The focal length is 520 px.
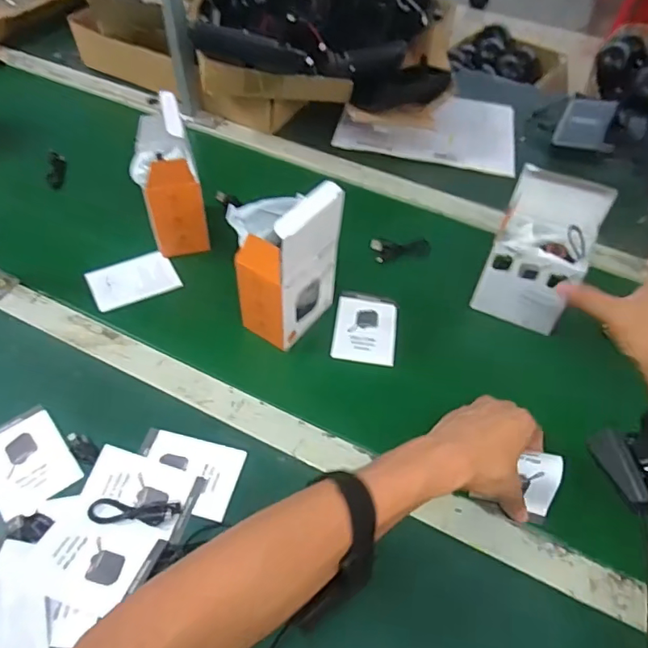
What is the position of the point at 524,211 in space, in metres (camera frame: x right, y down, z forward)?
(0.224, -0.126, 0.584)

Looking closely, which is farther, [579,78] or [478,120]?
[579,78]

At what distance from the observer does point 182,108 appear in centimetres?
83.3

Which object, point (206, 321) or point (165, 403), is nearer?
point (165, 403)

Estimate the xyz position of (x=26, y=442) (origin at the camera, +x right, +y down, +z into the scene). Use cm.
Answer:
(-28.6, 11.4, 50.3)

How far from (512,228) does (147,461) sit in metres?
0.461

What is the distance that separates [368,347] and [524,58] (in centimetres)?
176.1

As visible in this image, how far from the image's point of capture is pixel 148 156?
62.6 cm

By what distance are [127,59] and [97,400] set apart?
712mm

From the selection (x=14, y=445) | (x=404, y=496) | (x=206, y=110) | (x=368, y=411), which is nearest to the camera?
(x=404, y=496)

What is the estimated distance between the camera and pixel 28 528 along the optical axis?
0.441 metres

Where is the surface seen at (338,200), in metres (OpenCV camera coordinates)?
(0.014, -0.123, 0.522)

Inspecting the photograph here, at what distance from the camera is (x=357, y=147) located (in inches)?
33.57

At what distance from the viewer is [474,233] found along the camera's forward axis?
681mm

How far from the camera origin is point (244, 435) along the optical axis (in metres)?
0.525

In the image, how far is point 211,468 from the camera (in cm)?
50.0

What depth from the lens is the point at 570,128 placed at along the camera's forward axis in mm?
838

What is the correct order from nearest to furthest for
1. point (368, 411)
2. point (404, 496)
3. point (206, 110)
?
point (404, 496)
point (368, 411)
point (206, 110)

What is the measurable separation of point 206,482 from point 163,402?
0.329 feet

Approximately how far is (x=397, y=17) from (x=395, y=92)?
0.609ft

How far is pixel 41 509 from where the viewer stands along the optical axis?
460mm

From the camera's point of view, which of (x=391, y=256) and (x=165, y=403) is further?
(x=391, y=256)

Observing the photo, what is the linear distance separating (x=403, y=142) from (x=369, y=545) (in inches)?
25.86
